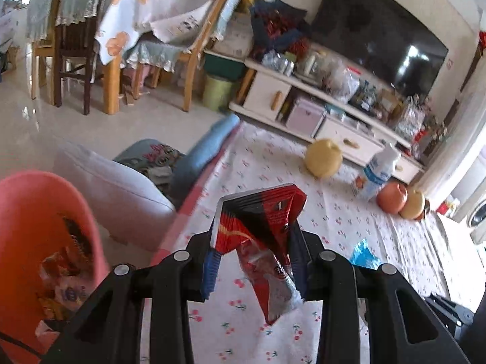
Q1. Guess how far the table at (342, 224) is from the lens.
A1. About 33.2 cm

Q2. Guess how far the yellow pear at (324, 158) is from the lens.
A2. About 38.8 cm

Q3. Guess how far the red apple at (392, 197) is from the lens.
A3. About 39.2 cm

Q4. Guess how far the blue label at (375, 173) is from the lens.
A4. About 37.9 cm

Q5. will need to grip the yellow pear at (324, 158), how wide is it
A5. About 7.9 cm

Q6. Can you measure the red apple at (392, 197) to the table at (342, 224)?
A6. About 17.2 cm

